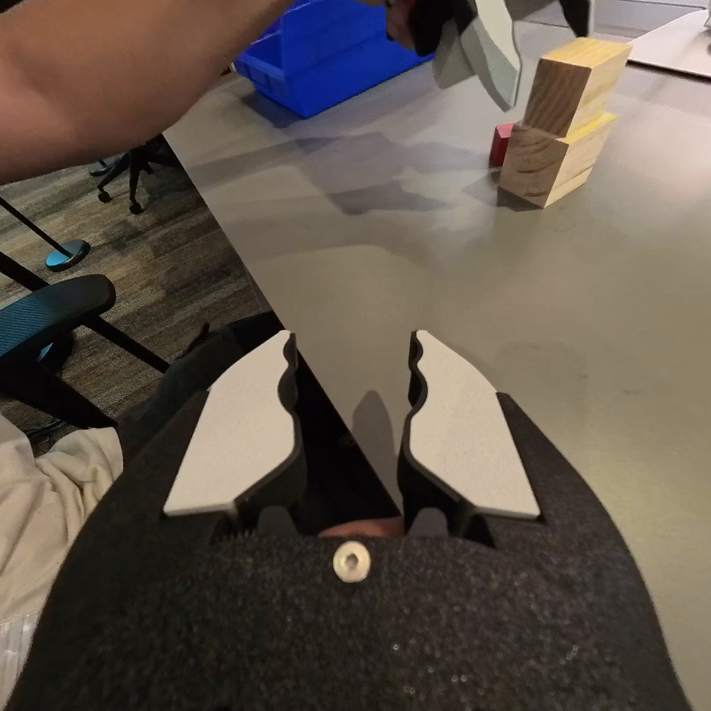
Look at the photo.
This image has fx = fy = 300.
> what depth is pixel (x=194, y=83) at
Roughly 246 mm from the viewpoint.
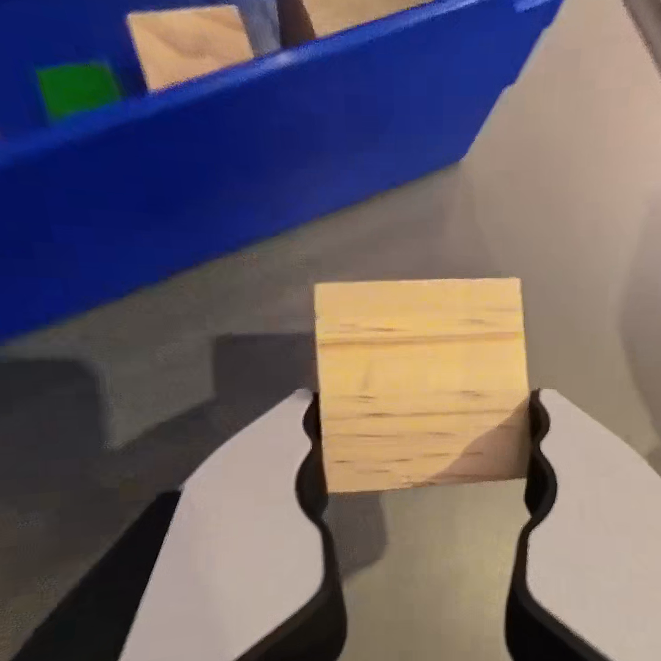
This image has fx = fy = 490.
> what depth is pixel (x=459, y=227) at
Roughly 245 mm from the viewpoint.
